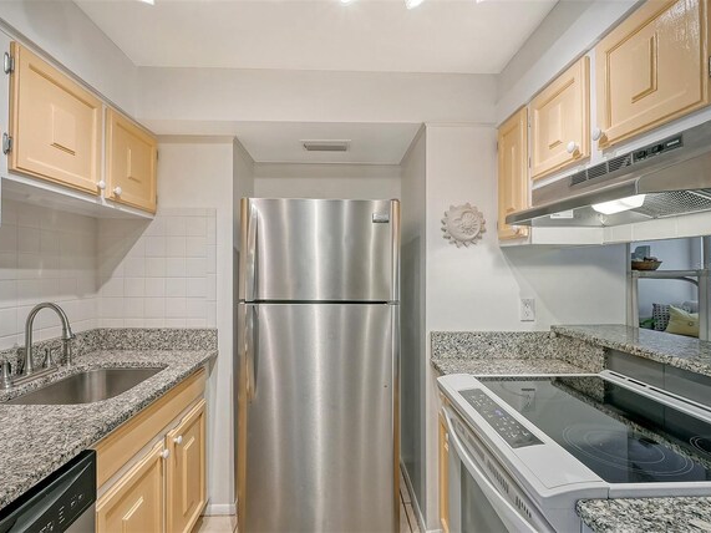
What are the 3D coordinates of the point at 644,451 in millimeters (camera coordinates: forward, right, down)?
(1004, 771, 495)

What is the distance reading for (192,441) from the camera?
1781mm

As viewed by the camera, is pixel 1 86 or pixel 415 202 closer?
pixel 1 86

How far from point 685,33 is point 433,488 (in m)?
2.01

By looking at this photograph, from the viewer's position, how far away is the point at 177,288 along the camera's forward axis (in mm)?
2036

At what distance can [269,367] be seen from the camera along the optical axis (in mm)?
1804

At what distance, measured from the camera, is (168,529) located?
149 cm

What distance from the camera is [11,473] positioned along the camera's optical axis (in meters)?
0.76

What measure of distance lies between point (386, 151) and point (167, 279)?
1550mm

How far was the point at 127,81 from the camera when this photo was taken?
175 centimetres

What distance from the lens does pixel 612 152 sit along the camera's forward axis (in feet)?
3.91

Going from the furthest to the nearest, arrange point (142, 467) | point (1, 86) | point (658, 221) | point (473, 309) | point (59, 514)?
point (473, 309)
point (658, 221)
point (142, 467)
point (1, 86)
point (59, 514)

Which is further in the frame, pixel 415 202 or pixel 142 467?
pixel 415 202

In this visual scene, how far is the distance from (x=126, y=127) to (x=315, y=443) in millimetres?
1819

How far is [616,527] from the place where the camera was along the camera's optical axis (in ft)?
2.26

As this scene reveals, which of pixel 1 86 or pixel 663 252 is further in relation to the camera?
pixel 663 252

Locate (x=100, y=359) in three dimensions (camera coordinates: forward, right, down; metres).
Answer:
(1.75, -1.27, 0.46)

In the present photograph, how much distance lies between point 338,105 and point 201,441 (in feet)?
6.29

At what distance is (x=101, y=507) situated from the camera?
3.49 ft

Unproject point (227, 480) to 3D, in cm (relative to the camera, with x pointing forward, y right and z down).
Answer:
(202, -73, 121)

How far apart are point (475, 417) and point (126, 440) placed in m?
1.16

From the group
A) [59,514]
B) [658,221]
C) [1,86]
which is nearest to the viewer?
[59,514]

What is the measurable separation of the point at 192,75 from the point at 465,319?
1.92m
